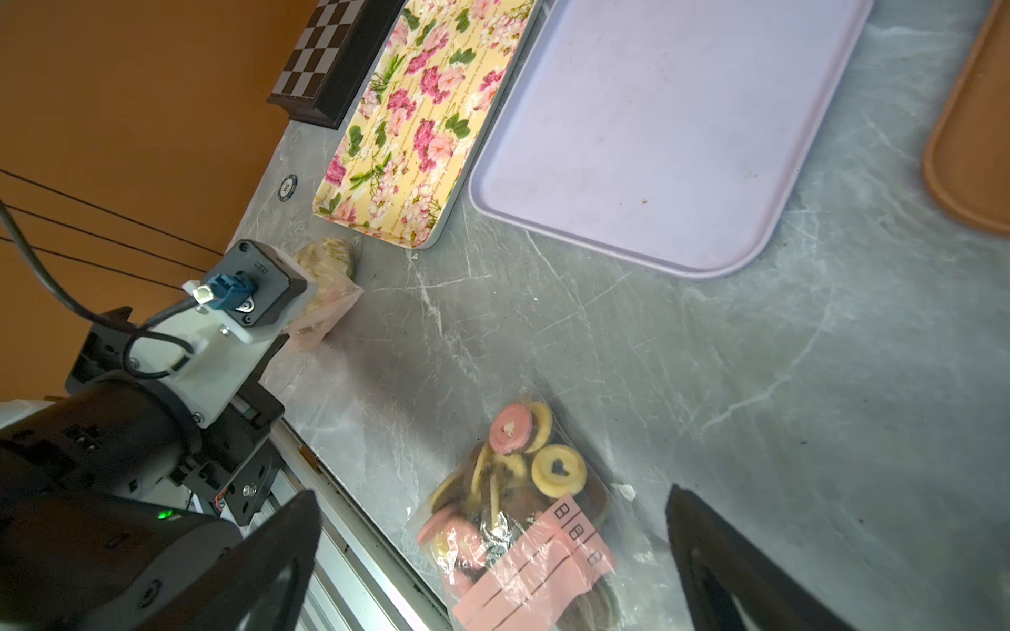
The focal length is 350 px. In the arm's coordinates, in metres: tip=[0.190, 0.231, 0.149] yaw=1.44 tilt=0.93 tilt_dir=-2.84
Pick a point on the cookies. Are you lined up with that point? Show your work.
Cookies: at (556, 469)
Spot straight below the gripper: (611, 477)
Gap right in the picture ≈ -0.025 m
Gap up in the picture ≈ 0.005 m
Picture right, in the arm's axes = (cos(yaw), sin(yaw)) = (cos(1.44), sin(1.44)) = (0.130, 0.991)
Picture up, in the arm's axes = (-sin(yaw), cos(yaw)) = (-0.991, 0.130)
Move = gap right × picture right + gap up × picture up = -0.025 × (0.130, 0.991) + 0.005 × (-0.991, 0.130) = (-0.008, -0.024) m
Target = tip + move = (0.190, 0.231) + (-0.008, -0.024) = (0.182, 0.207) m
Distance to move = √((-0.008)² + (-0.024)²) = 0.025 m
Lined up (within 0.02 m)? 0.025 ≥ 0.02, so no
